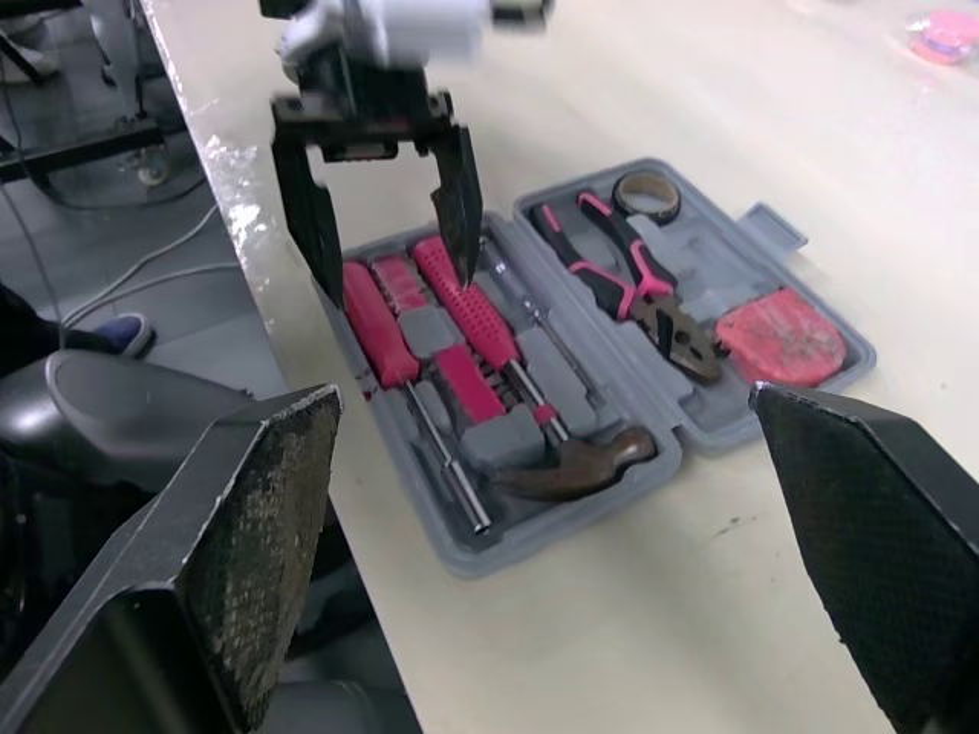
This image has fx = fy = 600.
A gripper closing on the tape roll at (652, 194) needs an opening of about four centimetres.
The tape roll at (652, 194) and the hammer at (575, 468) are twenty-one centimetres apart.
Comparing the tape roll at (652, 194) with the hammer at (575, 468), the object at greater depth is the tape roll.
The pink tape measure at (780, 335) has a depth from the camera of thirty-one centimetres.
